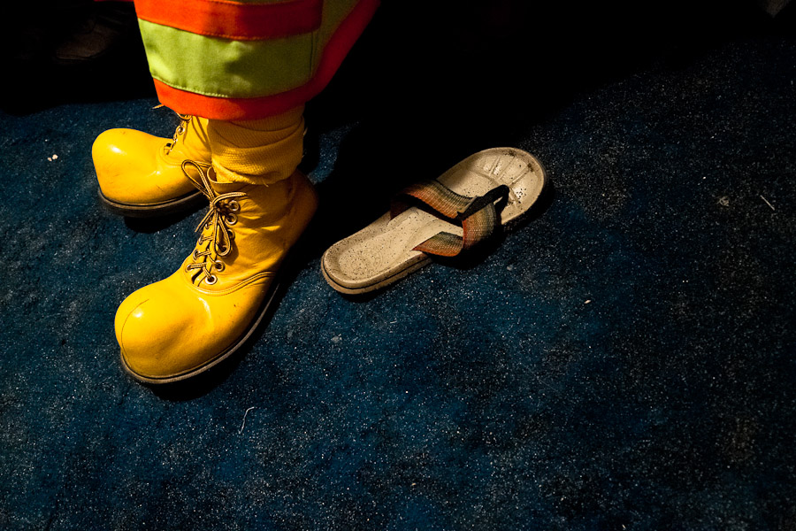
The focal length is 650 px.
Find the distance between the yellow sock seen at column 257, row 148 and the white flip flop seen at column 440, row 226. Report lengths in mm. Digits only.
253
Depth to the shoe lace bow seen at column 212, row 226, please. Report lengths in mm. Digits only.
705
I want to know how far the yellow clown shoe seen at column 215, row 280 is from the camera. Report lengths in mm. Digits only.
713
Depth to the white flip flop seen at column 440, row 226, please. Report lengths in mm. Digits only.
776
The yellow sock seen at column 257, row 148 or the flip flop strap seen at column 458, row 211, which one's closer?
yellow sock
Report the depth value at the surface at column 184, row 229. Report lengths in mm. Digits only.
843
